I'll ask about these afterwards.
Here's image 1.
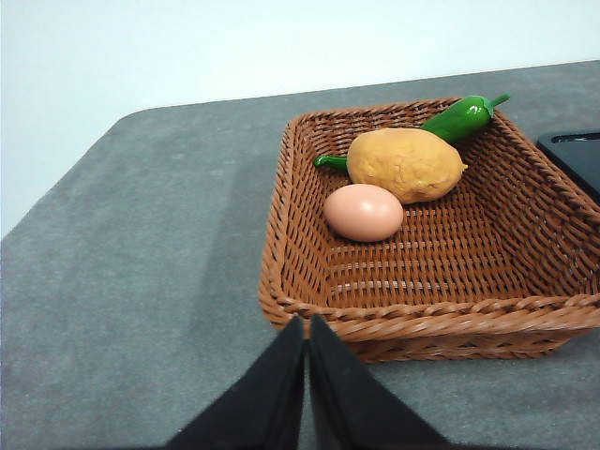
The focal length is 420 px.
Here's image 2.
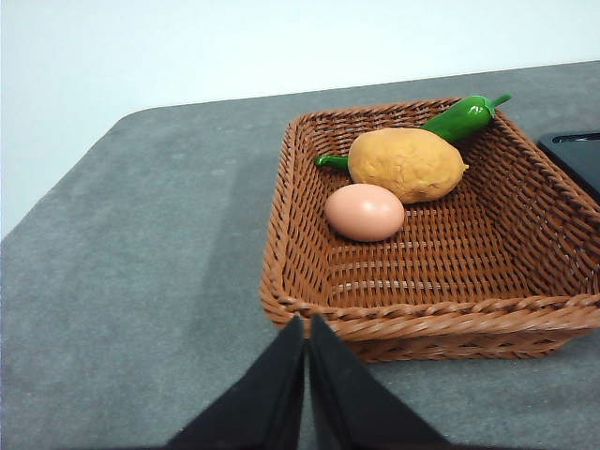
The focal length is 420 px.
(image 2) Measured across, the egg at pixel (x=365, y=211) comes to 0.058 m.
